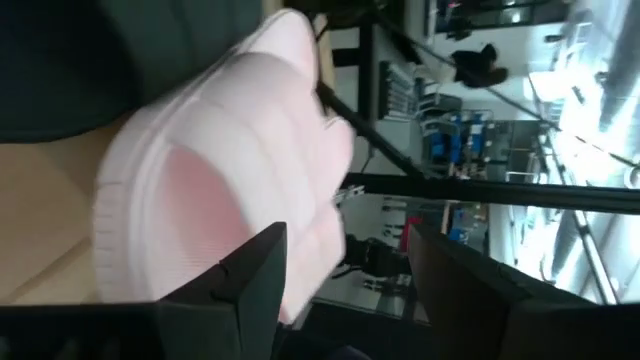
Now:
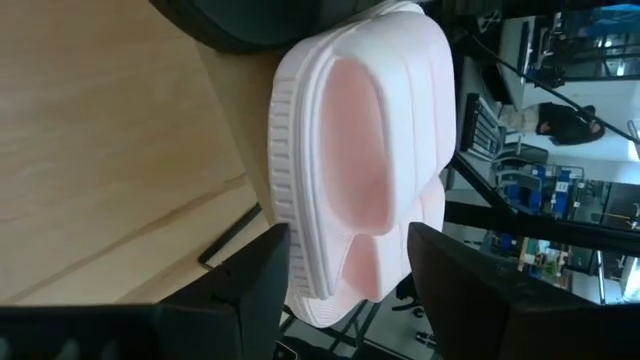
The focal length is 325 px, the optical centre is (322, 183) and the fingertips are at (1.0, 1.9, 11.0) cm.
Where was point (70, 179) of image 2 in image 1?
out of view
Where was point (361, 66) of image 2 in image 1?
[199, 157]
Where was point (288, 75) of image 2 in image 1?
[111, 179]
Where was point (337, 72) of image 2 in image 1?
[173, 161]
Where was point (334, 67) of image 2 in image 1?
[168, 158]
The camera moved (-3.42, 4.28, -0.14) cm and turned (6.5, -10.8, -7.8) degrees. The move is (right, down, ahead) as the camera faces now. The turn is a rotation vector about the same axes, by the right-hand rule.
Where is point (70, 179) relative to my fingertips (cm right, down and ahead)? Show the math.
Same point in image 1: out of view, so can't triangulate
Depth ≈ 22.6 cm
Right of the camera ≈ -17.8 cm
Down from the camera ≈ -0.3 cm
From the fingertips = (right, down, depth) - fingertips = (-17.8, -0.3, 22.6) - (1.0, 1.9, 11.0) = (-18.8, -2.2, 11.6) cm
Between the fingers? no
